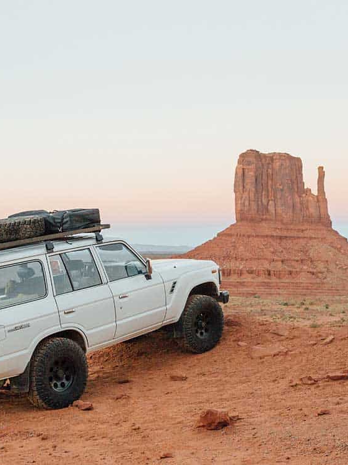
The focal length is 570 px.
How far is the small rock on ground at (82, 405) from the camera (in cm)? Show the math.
Endpoints: (72, 403), (93, 407)
Physical span ≈ 26.3 cm
Apparent span = √((93 - 72)² + (407 - 403)²) = 21 px
Depth = focal length × physical span / apparent span = 570 × 26.3 / 21 = 713.9 cm
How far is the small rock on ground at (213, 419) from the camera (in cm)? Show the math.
Endpoints: (198, 416), (234, 422)
Physical span ≈ 37.4 cm
Apparent span = √((234 - 198)² + (422 - 416)²) = 36 px
Depth = focal length × physical span / apparent span = 570 × 37.4 / 36 = 592.2 cm
